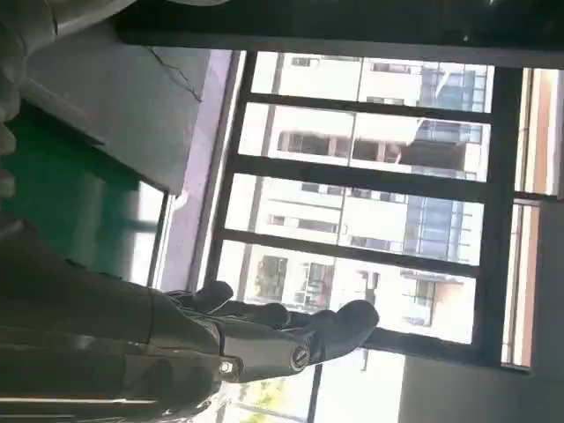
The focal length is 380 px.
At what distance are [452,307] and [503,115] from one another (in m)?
1.213

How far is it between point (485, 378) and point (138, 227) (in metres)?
2.098

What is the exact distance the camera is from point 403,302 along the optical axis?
2.302 meters

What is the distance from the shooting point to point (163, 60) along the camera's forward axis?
2.200ft

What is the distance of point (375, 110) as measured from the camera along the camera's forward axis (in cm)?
251.1

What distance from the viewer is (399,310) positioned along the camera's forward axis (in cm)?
229.9

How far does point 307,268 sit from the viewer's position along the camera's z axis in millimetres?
2446

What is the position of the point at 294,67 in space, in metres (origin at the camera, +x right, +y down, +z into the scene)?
(0.087, -1.008, 2.674)

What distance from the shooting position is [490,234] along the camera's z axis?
2.256 metres

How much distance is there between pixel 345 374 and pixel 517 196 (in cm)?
145.2

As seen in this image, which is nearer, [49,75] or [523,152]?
[49,75]

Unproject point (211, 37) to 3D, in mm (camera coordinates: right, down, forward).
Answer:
(-93, -229, 500)

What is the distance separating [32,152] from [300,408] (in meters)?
2.201

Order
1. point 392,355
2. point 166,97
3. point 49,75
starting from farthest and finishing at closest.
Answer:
point 392,355 → point 166,97 → point 49,75

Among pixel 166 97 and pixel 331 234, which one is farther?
pixel 331 234

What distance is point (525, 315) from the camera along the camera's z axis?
2.124 metres

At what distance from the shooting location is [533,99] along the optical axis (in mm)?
2308

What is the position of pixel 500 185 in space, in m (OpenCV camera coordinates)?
(1.305, -0.155, 2.287)

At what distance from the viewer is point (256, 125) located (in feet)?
8.757

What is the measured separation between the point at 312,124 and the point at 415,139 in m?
0.674

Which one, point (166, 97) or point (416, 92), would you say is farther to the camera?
point (416, 92)

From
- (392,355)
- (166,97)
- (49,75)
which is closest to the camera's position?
(49,75)

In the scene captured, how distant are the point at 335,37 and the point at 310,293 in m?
2.094
